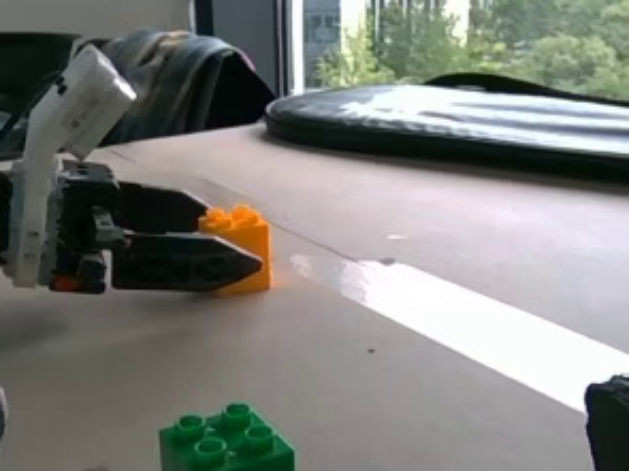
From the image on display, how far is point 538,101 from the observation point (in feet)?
2.663

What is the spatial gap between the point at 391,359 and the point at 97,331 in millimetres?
140

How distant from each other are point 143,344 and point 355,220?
0.703 feet

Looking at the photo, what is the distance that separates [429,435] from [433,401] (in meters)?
0.025

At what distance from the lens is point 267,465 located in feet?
0.768

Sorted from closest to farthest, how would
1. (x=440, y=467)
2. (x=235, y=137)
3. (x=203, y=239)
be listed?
1. (x=440, y=467)
2. (x=203, y=239)
3. (x=235, y=137)

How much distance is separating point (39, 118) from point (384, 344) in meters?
0.183

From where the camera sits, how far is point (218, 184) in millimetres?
677

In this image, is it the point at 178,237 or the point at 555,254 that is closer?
the point at 178,237

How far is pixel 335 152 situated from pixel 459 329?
39.5cm

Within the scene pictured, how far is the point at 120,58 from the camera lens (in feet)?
3.713

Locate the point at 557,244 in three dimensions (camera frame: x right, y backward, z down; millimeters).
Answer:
(137, -502, 6)

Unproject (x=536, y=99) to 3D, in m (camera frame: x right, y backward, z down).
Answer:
(0.202, -0.822, -0.124)

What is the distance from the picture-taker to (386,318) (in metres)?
0.407

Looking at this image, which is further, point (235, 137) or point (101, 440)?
point (235, 137)

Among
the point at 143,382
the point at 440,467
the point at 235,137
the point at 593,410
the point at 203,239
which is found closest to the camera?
the point at 593,410

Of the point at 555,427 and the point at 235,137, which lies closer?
the point at 555,427

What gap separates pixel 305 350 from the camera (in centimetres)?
37.6

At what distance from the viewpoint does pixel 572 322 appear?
0.397m

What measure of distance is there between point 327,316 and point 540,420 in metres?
0.128

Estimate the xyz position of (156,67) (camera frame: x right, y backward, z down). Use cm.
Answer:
(-20.3, -108.9, -21.4)

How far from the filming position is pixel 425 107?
2.620ft

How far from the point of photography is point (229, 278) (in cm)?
42.5
